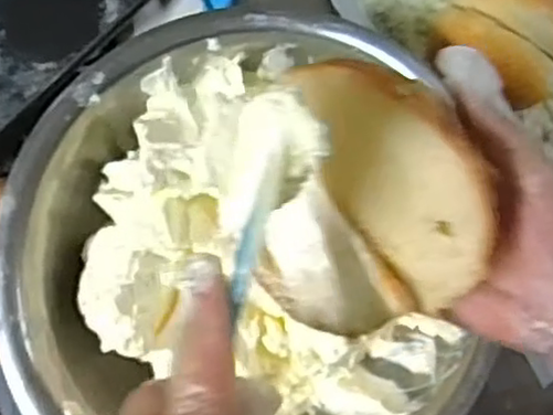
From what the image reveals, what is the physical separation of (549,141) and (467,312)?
336 mm

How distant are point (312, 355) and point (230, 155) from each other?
13.90 inches

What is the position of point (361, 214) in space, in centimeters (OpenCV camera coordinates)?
(3.8, 0.3, 31.5)

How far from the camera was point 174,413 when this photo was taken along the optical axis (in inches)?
10.11

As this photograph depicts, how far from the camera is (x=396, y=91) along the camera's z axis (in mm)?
282

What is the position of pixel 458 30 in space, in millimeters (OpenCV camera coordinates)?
(151, -148, 582)

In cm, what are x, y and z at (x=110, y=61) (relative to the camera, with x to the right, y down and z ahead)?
(-12.3, -11.2, 57.7)

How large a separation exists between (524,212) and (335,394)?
1.155 feet

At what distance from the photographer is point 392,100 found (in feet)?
0.93

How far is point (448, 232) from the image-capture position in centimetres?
30.2

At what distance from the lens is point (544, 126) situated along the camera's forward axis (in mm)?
614

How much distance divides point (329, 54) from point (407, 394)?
10.91 inches

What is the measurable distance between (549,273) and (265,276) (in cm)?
13.0

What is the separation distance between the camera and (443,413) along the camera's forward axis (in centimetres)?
51.9

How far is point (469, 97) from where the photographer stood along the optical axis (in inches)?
11.66

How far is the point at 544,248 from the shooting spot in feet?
1.00

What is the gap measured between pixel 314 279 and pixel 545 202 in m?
0.11

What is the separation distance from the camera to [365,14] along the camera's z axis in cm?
66.2
